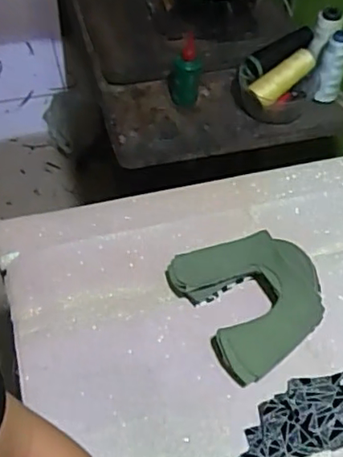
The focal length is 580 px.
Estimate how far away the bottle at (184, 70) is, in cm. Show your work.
Edges: (190, 32), (181, 107)
True span ≈ 11.7 cm
Apparent span = √((190 − 181)² + (107 − 32)²) = 76 px
Depth = focal length × true span ÷ apparent span = 580 × 11.7 ÷ 76 = 89.3 cm
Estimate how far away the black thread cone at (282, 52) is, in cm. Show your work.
Edges: (247, 69), (312, 31)
True span ≈ 11.8 cm
Apparent span = √((312 − 247)² + (69 − 31)²) = 75 px
Depth = focal length × true span ÷ apparent span = 580 × 11.8 ÷ 75 = 91.3 cm
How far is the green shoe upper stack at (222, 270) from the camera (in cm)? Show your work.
Edges: (179, 254), (260, 379)
True span ≈ 17.4 cm
Apparent span = √((260 − 179)² + (379 − 254)²) = 149 px
Depth = focal length × true span ÷ apparent span = 580 × 17.4 ÷ 149 = 67.7 cm
